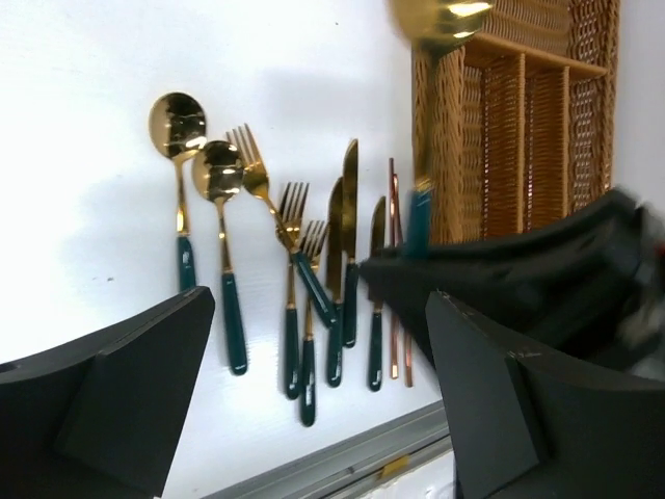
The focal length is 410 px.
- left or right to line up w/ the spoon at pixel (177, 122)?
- left
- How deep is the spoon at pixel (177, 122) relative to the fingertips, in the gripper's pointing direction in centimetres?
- 16.5 cm
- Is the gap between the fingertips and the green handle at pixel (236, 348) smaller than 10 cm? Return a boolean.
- false
